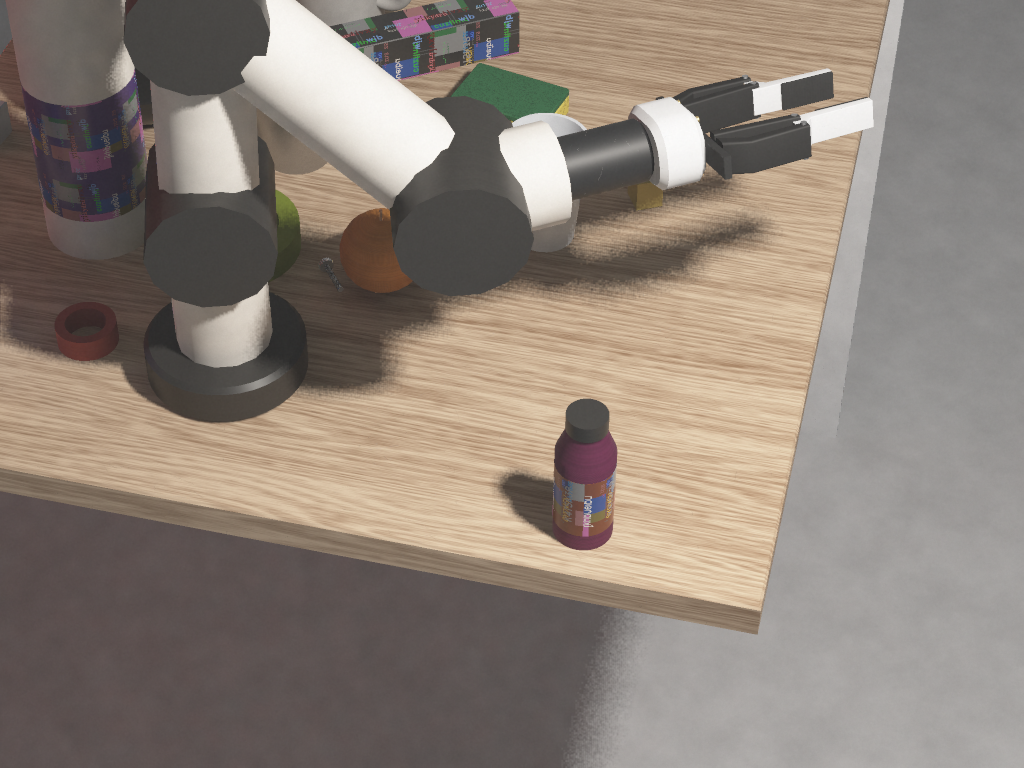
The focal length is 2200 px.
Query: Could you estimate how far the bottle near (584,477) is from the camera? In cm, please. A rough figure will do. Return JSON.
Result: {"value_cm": 151}
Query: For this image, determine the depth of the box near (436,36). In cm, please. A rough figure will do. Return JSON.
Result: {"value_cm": 194}
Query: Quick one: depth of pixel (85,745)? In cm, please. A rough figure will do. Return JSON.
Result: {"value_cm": 236}
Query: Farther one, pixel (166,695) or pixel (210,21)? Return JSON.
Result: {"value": "pixel (166,695)"}
